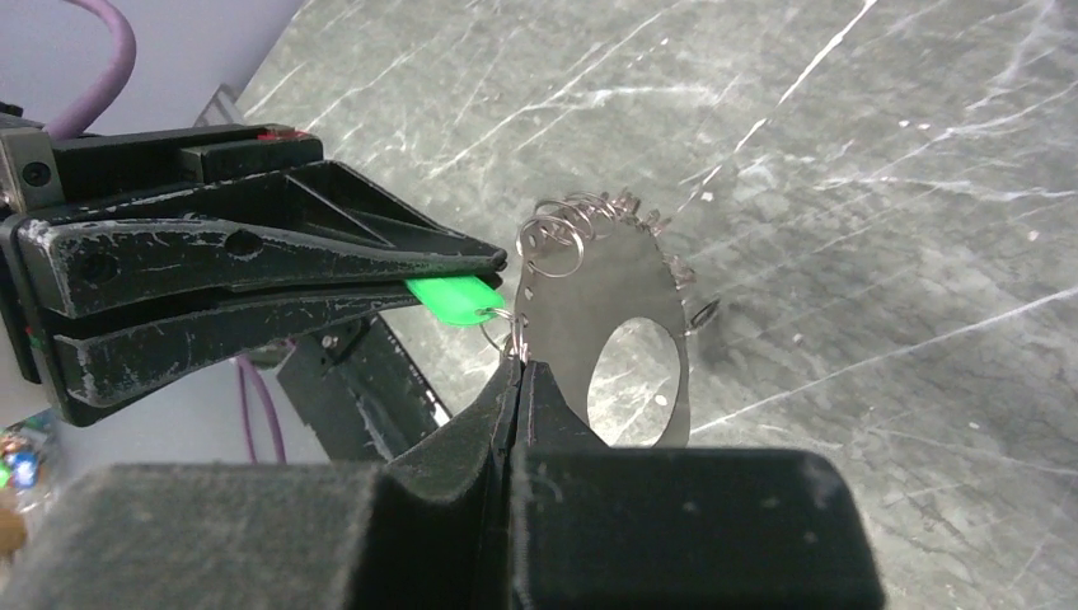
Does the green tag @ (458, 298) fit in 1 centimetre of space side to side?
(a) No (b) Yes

a

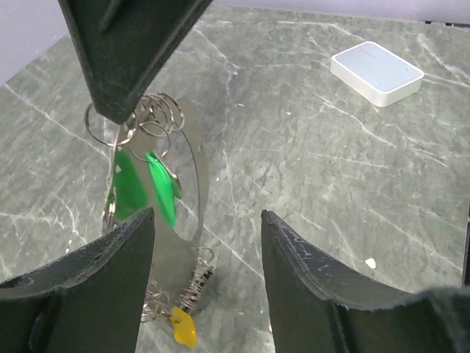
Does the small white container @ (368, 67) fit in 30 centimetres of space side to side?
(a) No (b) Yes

b

